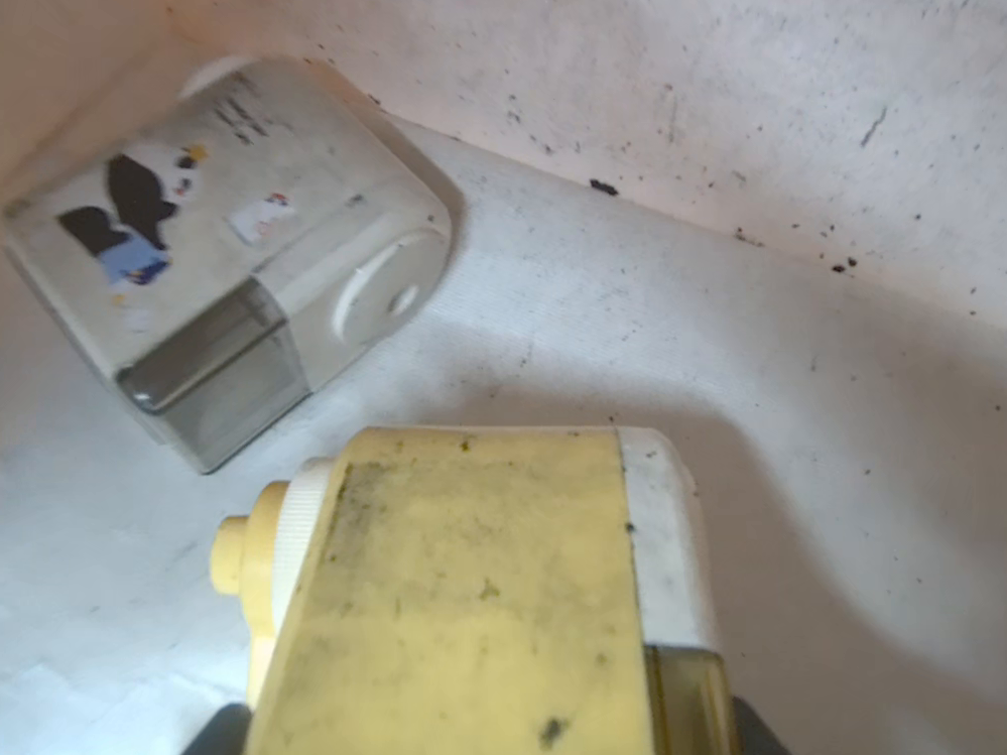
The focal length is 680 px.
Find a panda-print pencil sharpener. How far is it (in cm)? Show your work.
Pixel: (229, 252)
Endpoints: (85, 357), (373, 134)
Size in the image = √((373 − 85)² + (357 − 134)²) = 364 px
Real size ≈ 7.8 cm
Distance = focal length × real size ÷ size in the image = 680 × 7.8 ÷ 364 = 14.6 cm
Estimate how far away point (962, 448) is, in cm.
17.3
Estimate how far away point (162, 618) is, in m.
0.148
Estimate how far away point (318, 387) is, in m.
0.170
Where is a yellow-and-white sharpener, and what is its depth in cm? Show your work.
Pixel: (491, 609)
Endpoints: (251, 702), (731, 702)
Size in the image = 731 − 251 = 480 px
Real size ≈ 5.6 cm
Distance = focal length × real size ÷ size in the image = 680 × 5.6 ÷ 480 = 7.9 cm
